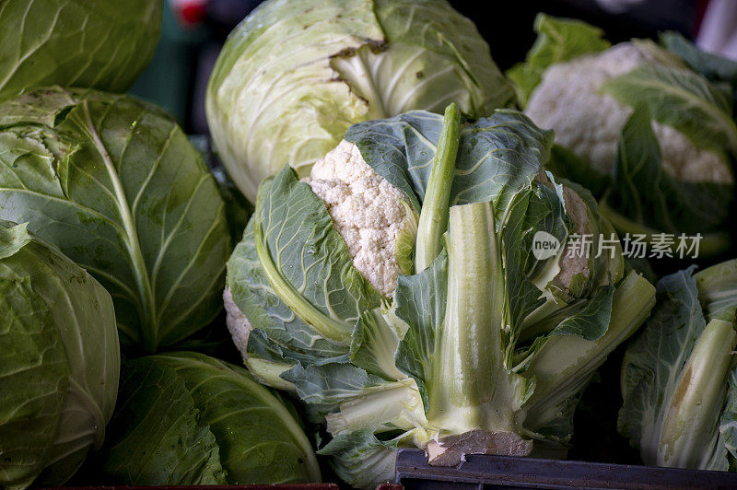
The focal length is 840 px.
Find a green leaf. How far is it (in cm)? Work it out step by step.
Pixel: (476, 157)
Edges: (345, 137), (546, 159)
Size in the image = √((546 - 345)² + (159 - 137)²) = 202 px
Actual size ≈ 9.8 cm
Distance from the camera = focal length · actual size / size in the image = 840 · 9.8 / 202 = 40.8 cm
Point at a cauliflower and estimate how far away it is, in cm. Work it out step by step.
Pixel: (363, 212)
Edges: (333, 149), (392, 291)
Size in the image = √((392 - 333)² + (291 - 149)²) = 154 px
Actual size ≈ 7.4 cm
Distance from the camera = focal length · actual size / size in the image = 840 · 7.4 / 154 = 40.4 cm
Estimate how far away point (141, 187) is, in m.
0.444
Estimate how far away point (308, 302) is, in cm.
39.8
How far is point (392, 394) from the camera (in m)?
0.394
